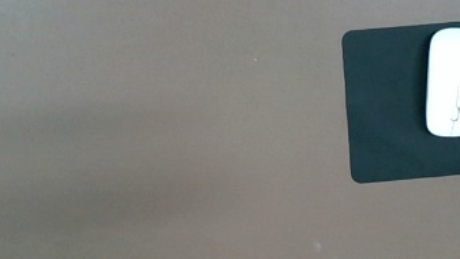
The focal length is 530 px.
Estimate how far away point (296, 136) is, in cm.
55.7
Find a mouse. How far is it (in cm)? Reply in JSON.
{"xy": [456, 56], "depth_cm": 53.1}
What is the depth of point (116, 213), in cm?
56.5
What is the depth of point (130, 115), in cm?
55.3
